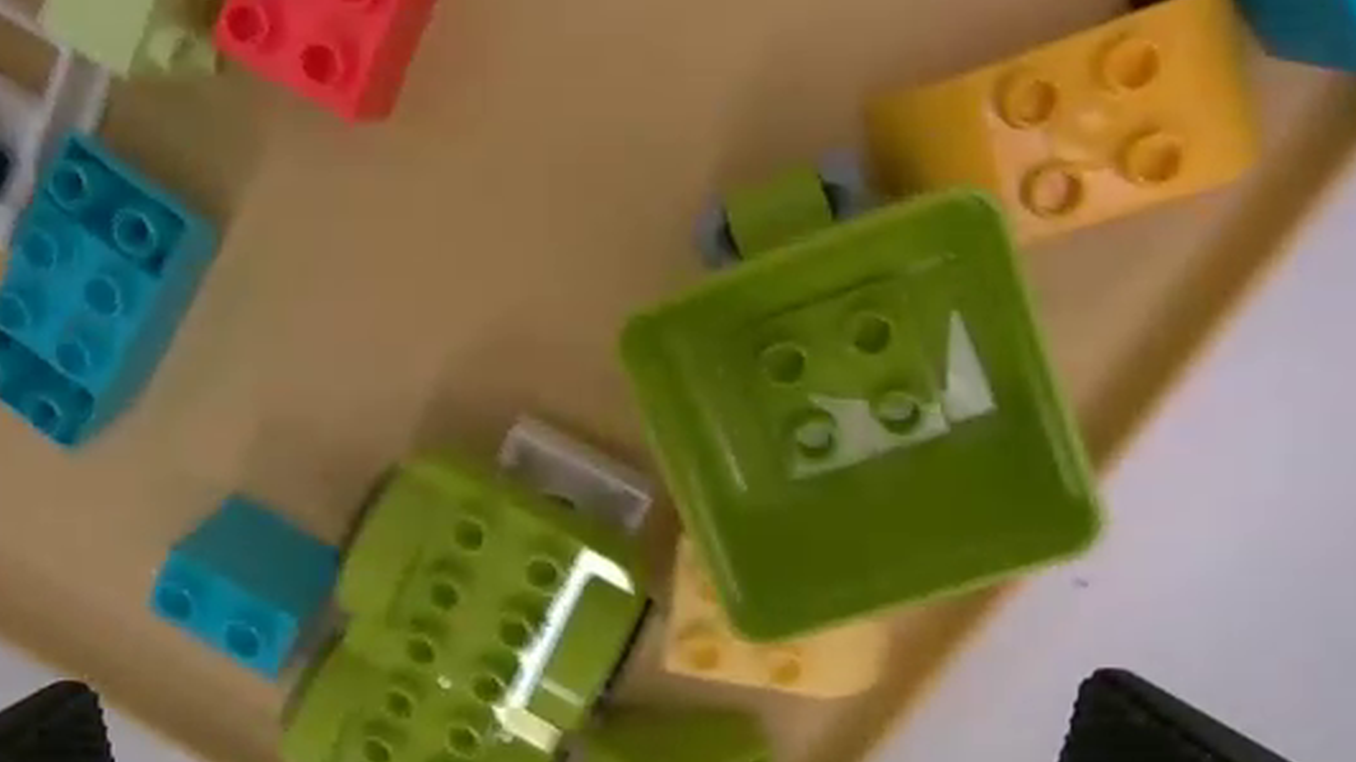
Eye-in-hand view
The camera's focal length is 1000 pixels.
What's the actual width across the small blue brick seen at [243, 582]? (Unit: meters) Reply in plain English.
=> To fit around the small blue brick seen at [243, 582], the fingers should spread 0.035 m.
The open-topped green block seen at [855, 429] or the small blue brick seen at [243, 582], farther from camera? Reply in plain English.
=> From the camera's viewpoint, the farther of the open-topped green block seen at [855, 429] and the small blue brick seen at [243, 582] is the small blue brick.
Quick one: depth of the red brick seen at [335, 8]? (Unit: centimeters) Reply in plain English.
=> The estimated depth of the red brick seen at [335, 8] from the camera is 18.6 cm.
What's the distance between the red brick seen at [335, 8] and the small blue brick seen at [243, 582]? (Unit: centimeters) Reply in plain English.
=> The red brick seen at [335, 8] and the small blue brick seen at [243, 582] sit about 12.1 cm from each other.
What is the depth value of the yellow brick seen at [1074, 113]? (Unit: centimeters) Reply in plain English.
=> Along the camera's viewing axis, the yellow brick seen at [1074, 113] is 16.9 cm out.
